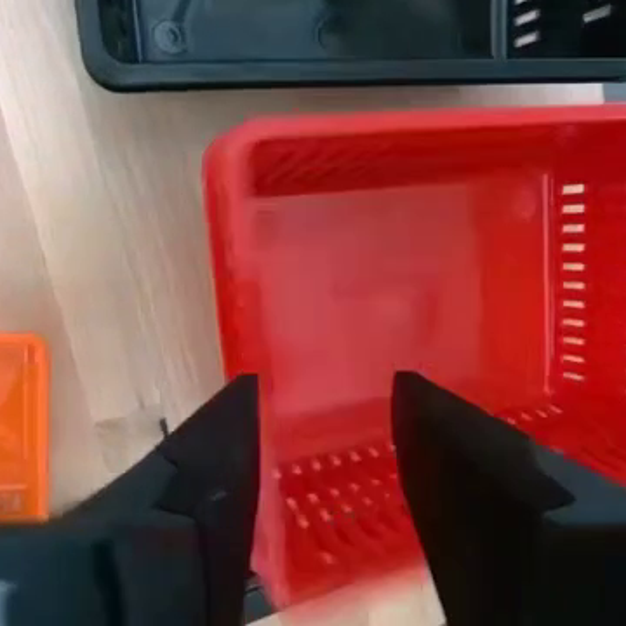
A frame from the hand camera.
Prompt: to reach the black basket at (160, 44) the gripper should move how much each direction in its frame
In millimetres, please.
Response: 67 to the left / 86 up / 231 forward

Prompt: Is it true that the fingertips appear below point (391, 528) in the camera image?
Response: no

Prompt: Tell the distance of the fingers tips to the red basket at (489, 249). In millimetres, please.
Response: 239

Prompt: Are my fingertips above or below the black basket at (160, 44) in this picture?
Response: below

